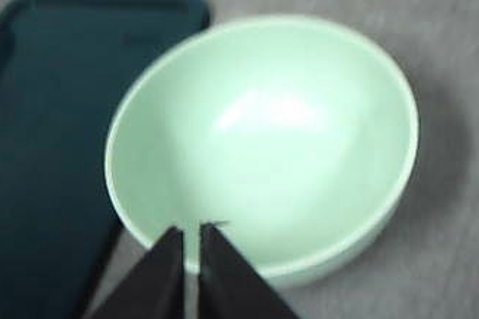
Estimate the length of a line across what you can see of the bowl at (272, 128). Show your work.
Physical size ~ 13.7 cm
Opposite edges: (112, 123), (410, 169)
Size in the image = sqrt((410 - 112)**2 + (169 - 123)**2) = 302 px
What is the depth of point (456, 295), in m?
0.272
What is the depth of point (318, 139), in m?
0.342
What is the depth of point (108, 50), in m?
0.422
